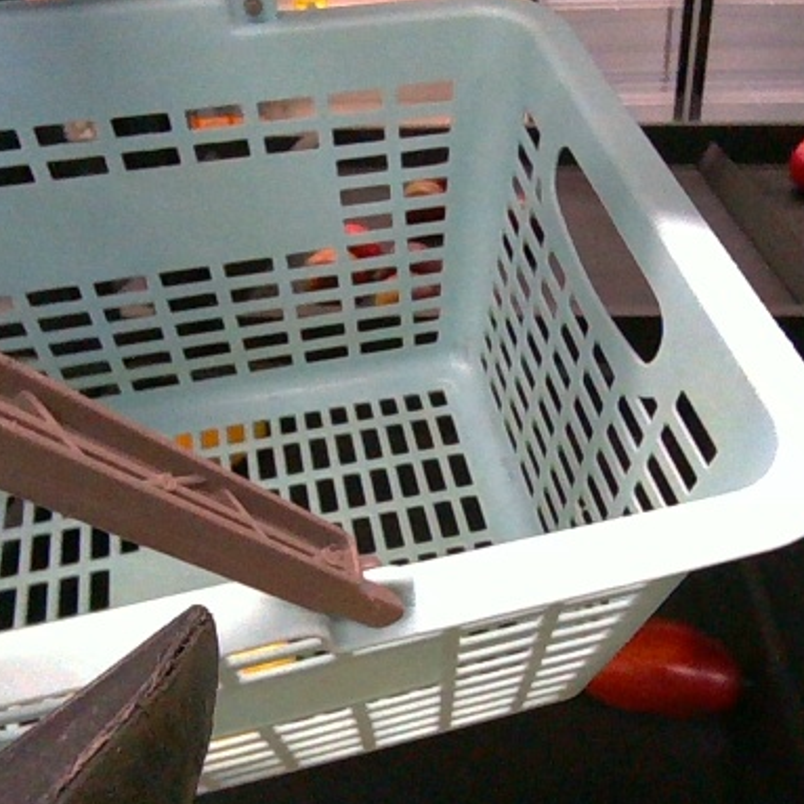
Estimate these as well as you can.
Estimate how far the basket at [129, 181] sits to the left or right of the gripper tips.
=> 0.168 metres left
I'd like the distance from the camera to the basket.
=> About 0.363 metres
